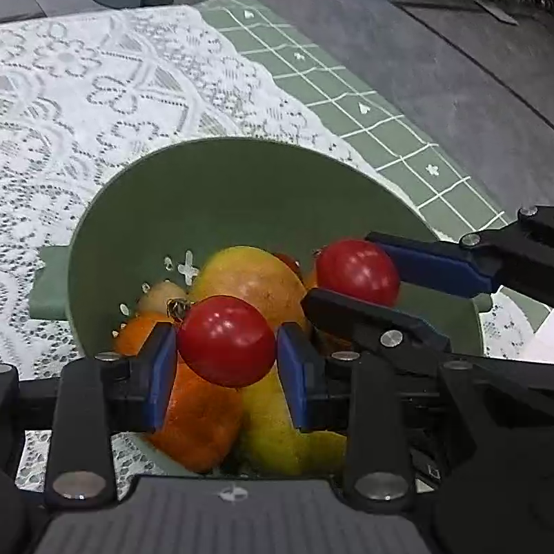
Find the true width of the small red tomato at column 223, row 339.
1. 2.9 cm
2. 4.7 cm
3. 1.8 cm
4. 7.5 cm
1
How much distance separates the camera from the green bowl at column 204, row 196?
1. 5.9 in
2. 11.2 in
2
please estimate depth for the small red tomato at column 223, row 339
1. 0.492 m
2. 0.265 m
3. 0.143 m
3
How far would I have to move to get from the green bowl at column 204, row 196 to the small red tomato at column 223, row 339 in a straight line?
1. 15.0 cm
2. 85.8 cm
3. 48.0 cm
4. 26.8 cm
1
